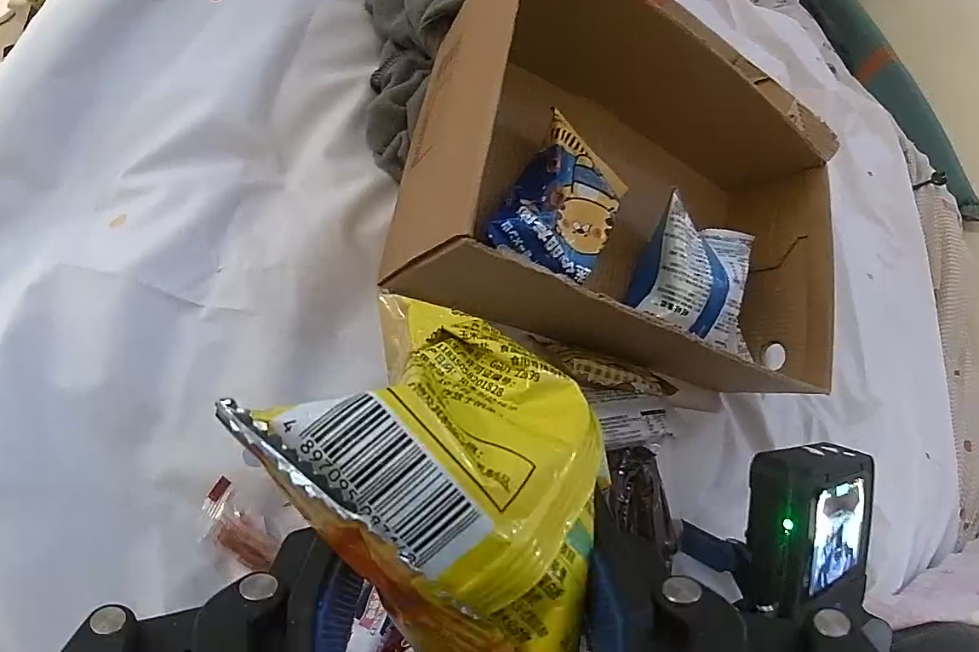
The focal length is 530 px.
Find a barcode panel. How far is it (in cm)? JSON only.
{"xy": [466, 492], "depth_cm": 8.2}
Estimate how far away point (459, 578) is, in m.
0.08
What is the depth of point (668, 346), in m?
0.24
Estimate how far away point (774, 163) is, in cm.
32.9
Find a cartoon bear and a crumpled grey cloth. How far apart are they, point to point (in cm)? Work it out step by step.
Cartoon bear: at (563, 207), depth ≈ 28.1 cm
Crumpled grey cloth: at (415, 32), depth ≈ 28.2 cm
Difference in the image plane ≈ 14.7 cm
Depth difference = 28.2 - 28.1 = 0.1 cm
Distance = √(difference in the image plane² + depth difference²) = √(14.7² + 0.1²) = 14.7 cm
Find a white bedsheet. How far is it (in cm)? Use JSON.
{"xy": [125, 194], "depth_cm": 20.6}
